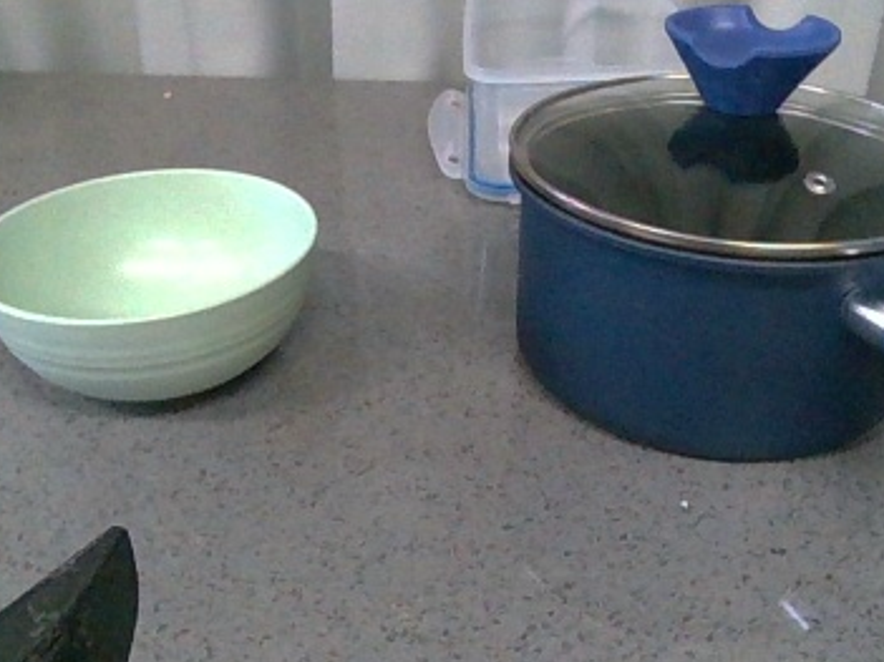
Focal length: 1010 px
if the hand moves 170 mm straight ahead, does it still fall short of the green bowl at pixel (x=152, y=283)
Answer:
Yes.
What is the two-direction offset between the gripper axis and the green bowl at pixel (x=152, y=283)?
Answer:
141 mm to the left, 137 mm down.
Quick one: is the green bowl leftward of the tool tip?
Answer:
Yes.
